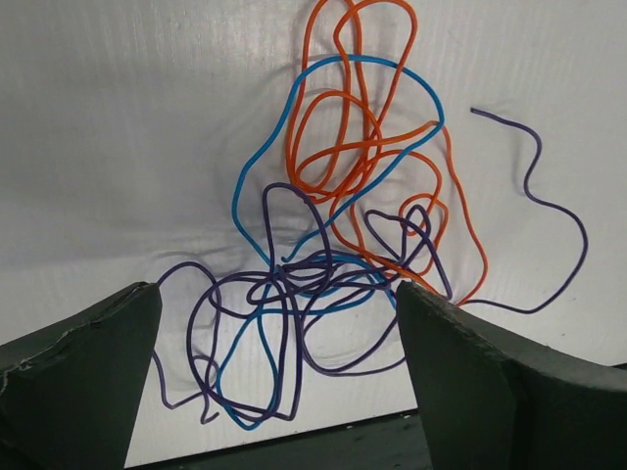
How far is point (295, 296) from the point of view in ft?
0.631

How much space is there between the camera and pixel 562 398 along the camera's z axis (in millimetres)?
64

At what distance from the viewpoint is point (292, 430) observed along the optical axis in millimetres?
239

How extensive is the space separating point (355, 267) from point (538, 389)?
0.126 meters

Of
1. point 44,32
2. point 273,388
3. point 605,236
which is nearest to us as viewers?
point 44,32

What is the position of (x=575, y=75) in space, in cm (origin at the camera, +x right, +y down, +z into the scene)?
(11.0, -6.7, 18.7)

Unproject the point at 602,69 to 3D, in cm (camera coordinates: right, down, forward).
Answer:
(12.2, -7.1, 18.9)

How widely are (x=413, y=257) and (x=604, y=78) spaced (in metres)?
0.112

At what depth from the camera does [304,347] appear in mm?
208

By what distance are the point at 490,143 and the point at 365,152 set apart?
0.195ft

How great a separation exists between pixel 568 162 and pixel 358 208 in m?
0.107

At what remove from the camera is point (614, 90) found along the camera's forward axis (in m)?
0.197

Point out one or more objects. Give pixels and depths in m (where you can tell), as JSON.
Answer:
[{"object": "table", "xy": [8, 147], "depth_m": 0.127}, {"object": "cables", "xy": [320, 265]}]

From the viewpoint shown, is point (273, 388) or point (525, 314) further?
point (525, 314)

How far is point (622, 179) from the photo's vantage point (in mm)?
228

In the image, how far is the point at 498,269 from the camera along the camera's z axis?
9.03 inches

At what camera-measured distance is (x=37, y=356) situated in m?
0.077

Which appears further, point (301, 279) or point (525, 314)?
point (525, 314)
